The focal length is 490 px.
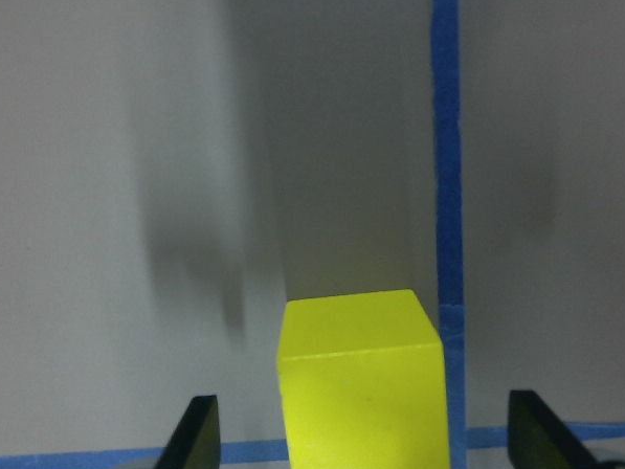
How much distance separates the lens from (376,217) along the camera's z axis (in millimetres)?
183

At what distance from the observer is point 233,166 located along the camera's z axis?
0.590 ft

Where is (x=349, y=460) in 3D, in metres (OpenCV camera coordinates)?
(0.011, 0.070, 0.150)

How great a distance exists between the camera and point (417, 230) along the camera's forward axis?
0.603 feet

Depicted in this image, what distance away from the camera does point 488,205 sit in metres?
0.181

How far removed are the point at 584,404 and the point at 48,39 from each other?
0.249 m

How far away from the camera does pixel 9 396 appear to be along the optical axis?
0.202 meters

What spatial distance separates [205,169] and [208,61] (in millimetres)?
38

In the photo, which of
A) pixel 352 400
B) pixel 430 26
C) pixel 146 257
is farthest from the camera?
pixel 146 257

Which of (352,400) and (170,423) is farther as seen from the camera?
(170,423)

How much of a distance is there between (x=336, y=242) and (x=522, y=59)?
0.093 m

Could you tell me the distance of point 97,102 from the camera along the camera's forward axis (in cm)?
17.6

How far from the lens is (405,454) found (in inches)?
5.88

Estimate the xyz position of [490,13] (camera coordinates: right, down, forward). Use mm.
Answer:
(62, -77, 166)

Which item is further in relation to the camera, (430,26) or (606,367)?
(606,367)

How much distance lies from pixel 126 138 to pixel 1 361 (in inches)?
4.17

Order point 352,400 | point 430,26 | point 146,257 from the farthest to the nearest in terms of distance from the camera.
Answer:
point 146,257 → point 430,26 → point 352,400

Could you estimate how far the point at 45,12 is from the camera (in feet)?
0.555

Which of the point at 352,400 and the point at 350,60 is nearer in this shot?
the point at 352,400

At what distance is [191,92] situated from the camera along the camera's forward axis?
17.4 cm

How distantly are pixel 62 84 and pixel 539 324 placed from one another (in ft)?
0.659

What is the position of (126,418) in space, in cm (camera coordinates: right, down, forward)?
(-7.7, 7.6, 20.3)

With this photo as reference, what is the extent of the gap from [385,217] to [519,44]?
77 millimetres
